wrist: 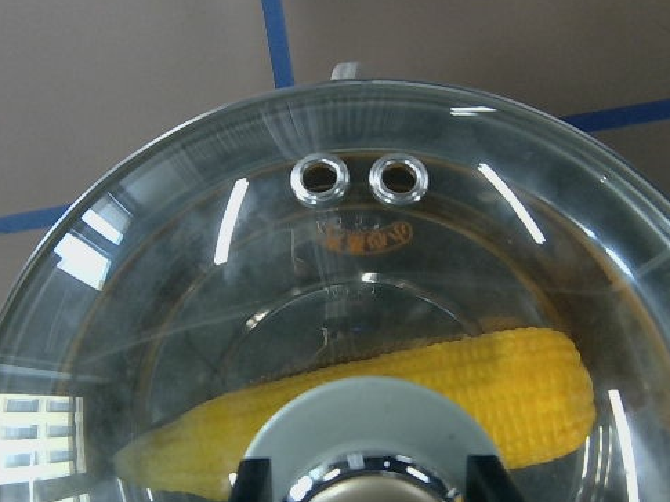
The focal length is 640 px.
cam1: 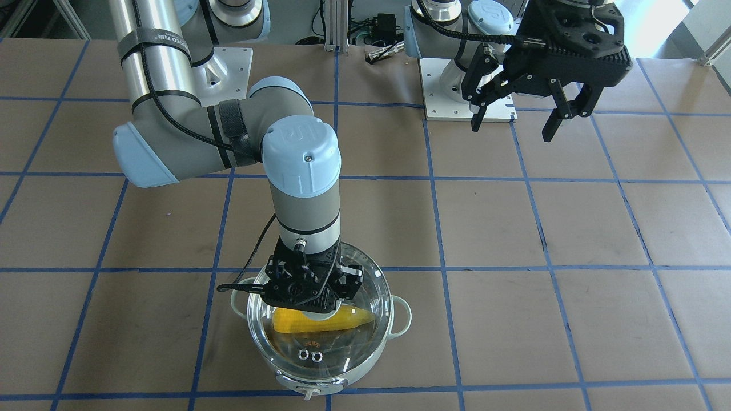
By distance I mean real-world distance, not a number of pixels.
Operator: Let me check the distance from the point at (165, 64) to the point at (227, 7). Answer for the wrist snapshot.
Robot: 44 mm
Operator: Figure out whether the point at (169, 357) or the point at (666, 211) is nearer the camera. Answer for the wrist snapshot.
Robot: The point at (666, 211)
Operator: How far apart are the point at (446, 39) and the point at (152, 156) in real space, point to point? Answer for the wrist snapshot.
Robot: 193 mm
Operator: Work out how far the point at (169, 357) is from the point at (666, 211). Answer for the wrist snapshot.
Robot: 175 mm
